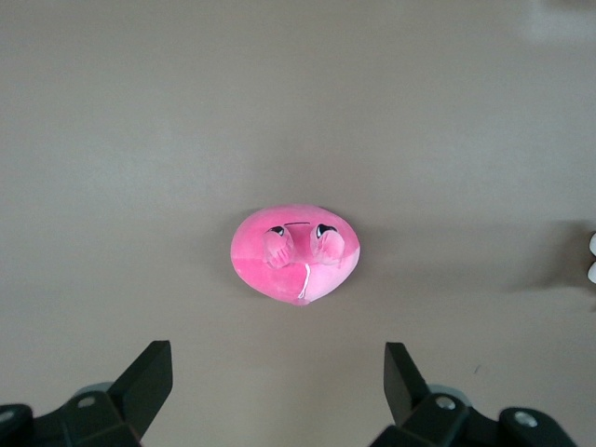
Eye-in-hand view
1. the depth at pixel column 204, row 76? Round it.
~0.59 m
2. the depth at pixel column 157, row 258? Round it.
~0.61 m
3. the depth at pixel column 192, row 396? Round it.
~0.64 m
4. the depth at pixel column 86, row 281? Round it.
~0.61 m
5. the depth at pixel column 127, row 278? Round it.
~0.62 m
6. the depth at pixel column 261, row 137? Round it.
~0.60 m
